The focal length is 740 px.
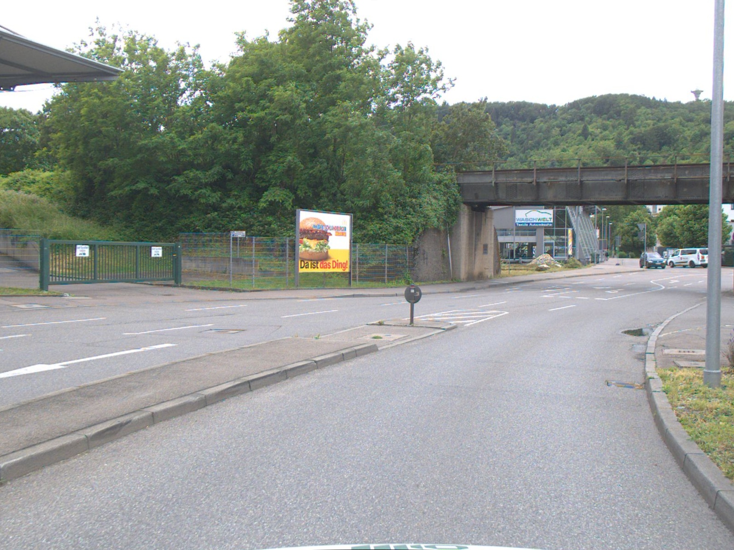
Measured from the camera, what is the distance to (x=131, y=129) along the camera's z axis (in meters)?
42.3

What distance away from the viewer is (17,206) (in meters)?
43.8

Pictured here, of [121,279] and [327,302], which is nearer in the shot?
[327,302]

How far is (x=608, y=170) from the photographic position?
40159 millimetres

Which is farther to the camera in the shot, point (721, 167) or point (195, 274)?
point (195, 274)

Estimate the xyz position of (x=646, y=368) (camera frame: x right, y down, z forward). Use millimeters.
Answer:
(4391, 1405, 11638)

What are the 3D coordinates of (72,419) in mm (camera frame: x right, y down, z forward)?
(-2584, 1209, 6524)

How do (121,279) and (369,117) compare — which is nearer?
(121,279)

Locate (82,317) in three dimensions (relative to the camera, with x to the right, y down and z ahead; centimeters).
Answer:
(-718, 102, 1872)

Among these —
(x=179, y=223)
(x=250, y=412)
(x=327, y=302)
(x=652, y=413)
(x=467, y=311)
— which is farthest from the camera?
(x=179, y=223)

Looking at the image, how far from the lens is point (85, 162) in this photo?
48.8 meters

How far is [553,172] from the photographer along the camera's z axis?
41552mm

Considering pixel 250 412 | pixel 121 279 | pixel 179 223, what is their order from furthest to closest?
pixel 179 223
pixel 121 279
pixel 250 412

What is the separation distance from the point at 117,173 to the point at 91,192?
7.07 m

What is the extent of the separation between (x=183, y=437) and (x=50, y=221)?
38.6 metres

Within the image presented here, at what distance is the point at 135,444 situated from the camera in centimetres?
619

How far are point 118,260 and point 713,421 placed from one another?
36066 millimetres

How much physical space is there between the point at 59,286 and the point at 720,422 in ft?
85.3

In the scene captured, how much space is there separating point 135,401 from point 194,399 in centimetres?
59

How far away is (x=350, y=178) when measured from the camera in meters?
40.5

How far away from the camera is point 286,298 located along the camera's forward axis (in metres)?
28.1

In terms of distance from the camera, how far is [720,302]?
28.8 feet

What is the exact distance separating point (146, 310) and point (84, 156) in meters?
30.9
